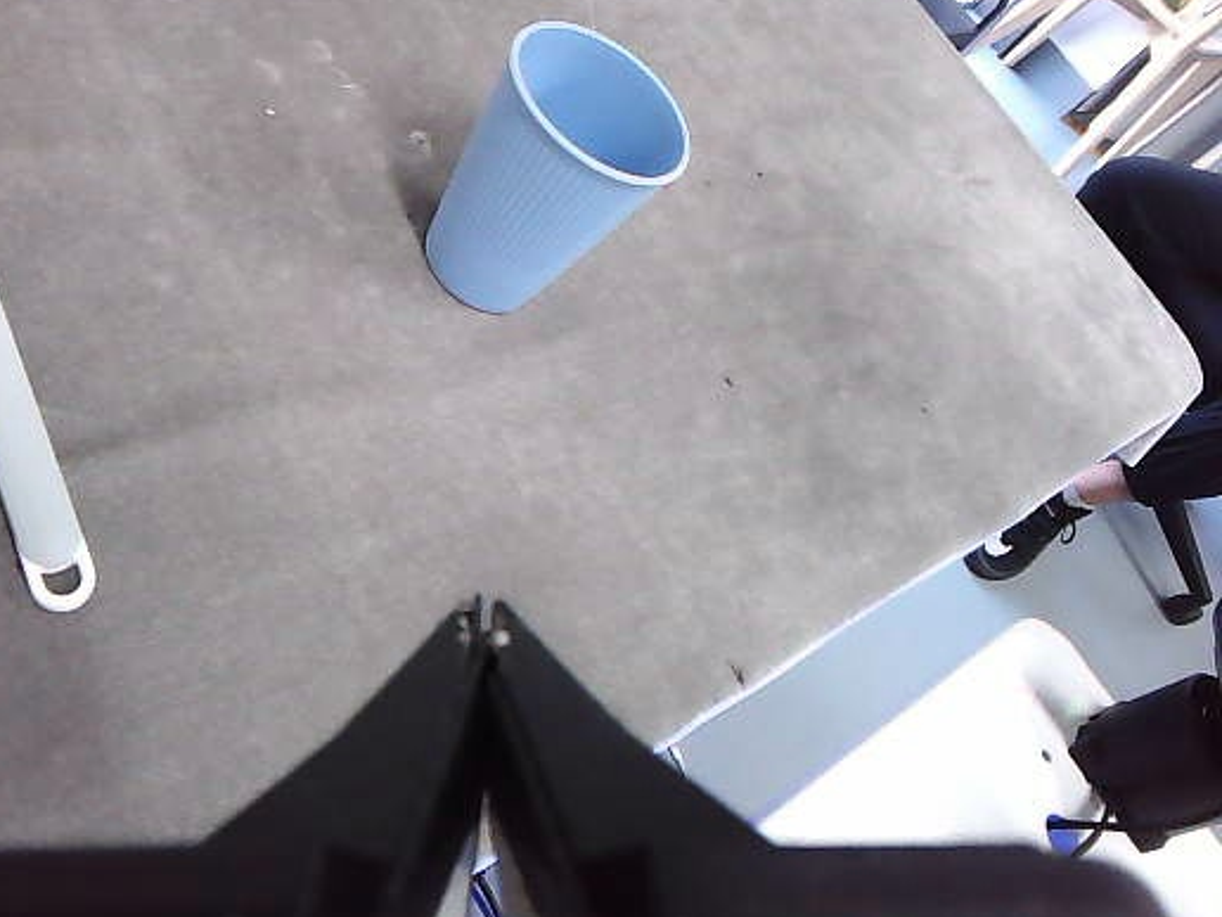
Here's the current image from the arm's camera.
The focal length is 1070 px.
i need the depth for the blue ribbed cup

44.5 centimeters

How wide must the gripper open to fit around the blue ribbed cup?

7.3 centimeters

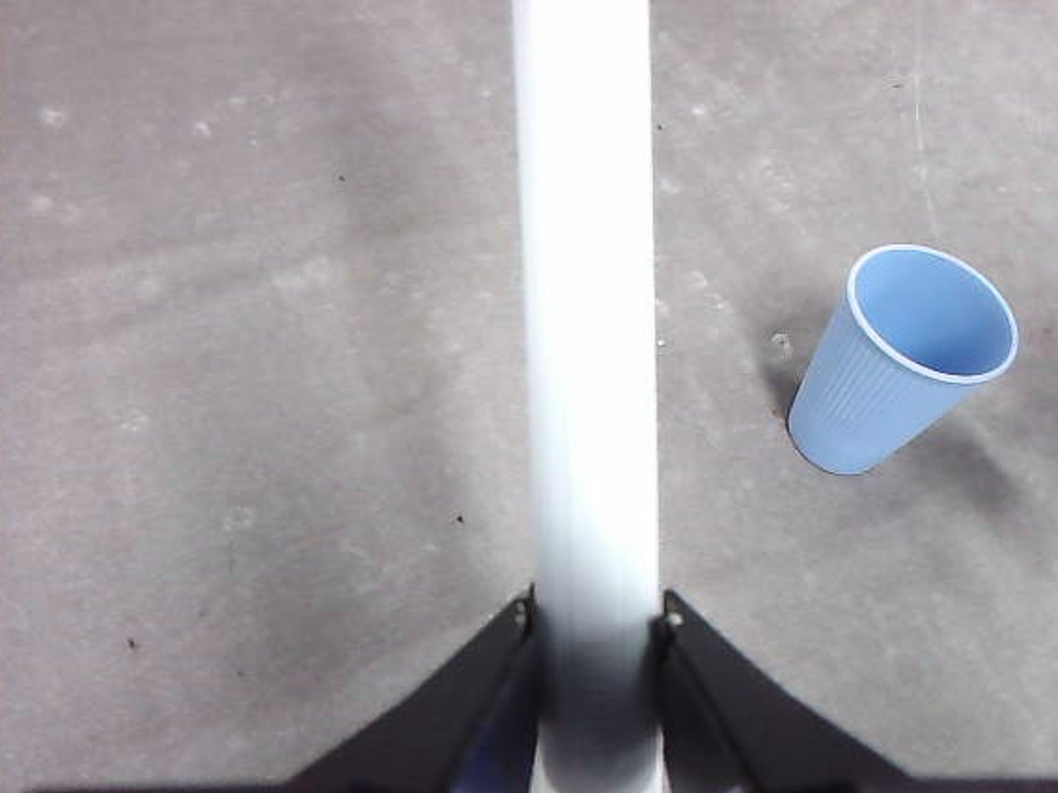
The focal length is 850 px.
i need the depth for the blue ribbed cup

45.9 centimeters

